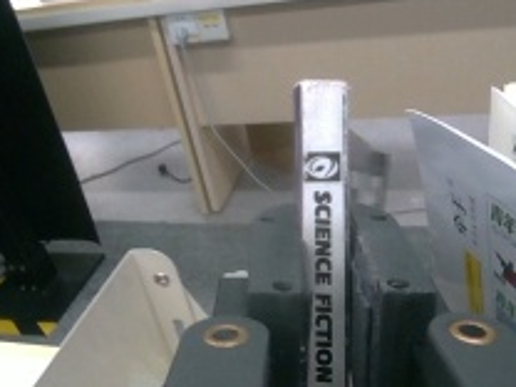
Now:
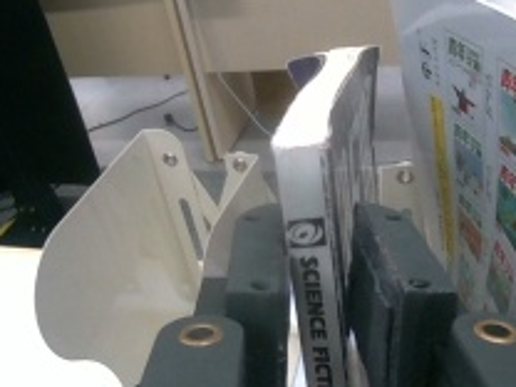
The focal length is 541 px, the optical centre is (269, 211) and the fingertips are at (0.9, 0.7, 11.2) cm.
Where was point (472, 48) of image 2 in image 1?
out of view
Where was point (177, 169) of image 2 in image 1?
[169, 289]
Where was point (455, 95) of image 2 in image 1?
[498, 263]
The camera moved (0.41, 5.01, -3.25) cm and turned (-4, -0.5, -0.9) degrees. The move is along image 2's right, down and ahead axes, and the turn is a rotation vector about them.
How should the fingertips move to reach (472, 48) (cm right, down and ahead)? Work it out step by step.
In image 1: out of view, so can't triangulate
Depth ≈ 18.1 cm
Right of the camera = (x − centre x) × depth ÷ focal length = (472 − 269) × 18.1 ÷ 541 = 6.8 cm
Down from the camera = (y − centre y) × depth ÷ focal length = (48 − 211) × 18.1 ÷ 541 = -5.5 cm
From the fingertips = (right, down, depth) − fingertips = (6.8, -5.5, 18.1) − (0.9, 0.7, 11.2) = (5.9, -6.2, 6.9) cm
Would closing now pinch that exact spot? no
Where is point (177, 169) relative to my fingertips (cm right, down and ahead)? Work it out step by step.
In image 1: (169, 289)
Lens distortion: small
Corrected for the turn = (169, 289) rotated by (4, 0.5, 0.9) degrees = (174, 249)
Shift in y = 249 − 169 = 80 px
Pixels from centre = 249 − 211 = 38 px
Depth = (focal length × move down − pixels from centre × move ahead) ÷ shift = (541 × 5.01 − 38 × (-3.25)) ÷ 80 = (2710.41 − (-123.5)) ÷ 80 = 2833.91 ÷ 80 = 35.4 cm
Right of the camera = (x − centre x) × depth ÷ focal length = (177 − 269) × 35.4 ÷ 541 = -6.0 cm
Down from the camera = (y − centre y) × depth ÷ focal length = (169 − 211) × 35.4 ÷ 541 = -2.7 cm
From the fingertips = (right, down, depth) − fingertips = (-6.0, -2.7, 35.4) − (0.9, 0.7, 11.2) = (-6.9, -3.4, 24.2) cm
Would closing now pinch that exact spot? no
